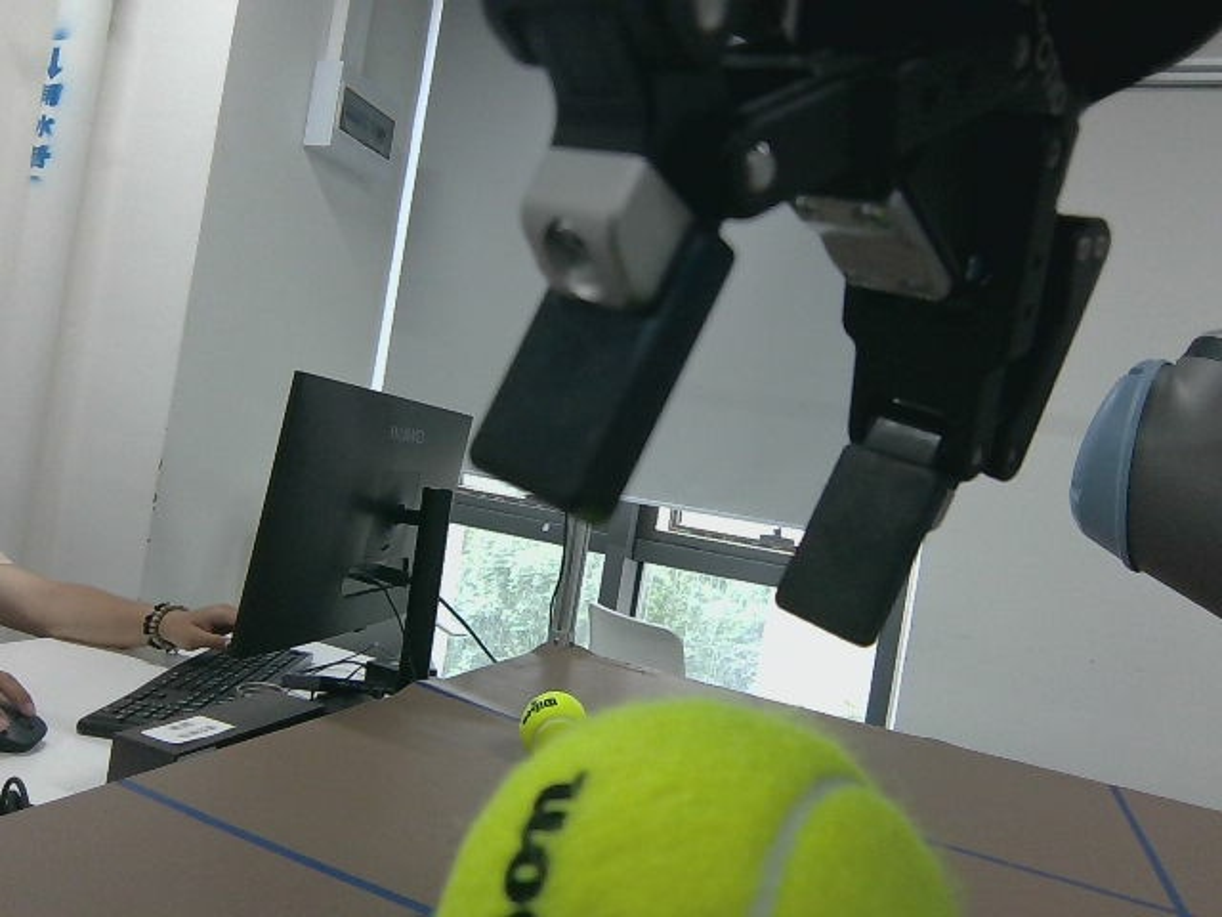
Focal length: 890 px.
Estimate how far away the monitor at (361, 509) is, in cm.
112.7
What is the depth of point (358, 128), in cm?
252.6
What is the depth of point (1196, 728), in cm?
204.7
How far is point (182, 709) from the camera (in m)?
1.073
